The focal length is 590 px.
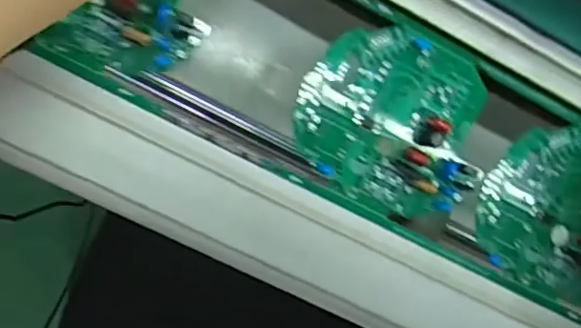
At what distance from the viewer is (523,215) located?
0.311m

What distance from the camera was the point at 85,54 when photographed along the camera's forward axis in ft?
0.864

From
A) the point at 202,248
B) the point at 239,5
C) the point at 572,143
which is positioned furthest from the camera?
the point at 239,5

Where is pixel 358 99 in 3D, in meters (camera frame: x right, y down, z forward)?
(0.032, -0.031, 0.288)

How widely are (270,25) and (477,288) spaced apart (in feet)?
0.892

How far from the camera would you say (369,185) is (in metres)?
0.296

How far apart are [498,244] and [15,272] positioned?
874 mm

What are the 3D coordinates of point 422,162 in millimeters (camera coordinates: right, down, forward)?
(64, -1, 292)

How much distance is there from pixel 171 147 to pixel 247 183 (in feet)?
0.131

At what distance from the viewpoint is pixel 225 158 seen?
28.1 cm

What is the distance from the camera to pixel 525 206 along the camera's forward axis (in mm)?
311

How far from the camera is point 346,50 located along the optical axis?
11.25 inches

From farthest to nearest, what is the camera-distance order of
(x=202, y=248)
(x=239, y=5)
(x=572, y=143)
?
(x=239, y=5) → (x=572, y=143) → (x=202, y=248)

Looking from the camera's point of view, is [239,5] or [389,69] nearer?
[389,69]

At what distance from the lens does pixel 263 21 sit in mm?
481

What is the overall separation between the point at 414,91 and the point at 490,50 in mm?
43

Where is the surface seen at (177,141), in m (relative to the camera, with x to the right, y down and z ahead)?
(-0.053, -0.011, 0.276)

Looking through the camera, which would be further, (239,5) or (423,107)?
(239,5)

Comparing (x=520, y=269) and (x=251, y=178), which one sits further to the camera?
(x=520, y=269)

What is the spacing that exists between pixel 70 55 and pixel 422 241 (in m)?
0.196

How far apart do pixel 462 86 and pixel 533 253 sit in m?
0.097

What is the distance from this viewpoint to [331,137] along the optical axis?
0.290m

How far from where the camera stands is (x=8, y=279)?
95.7 centimetres
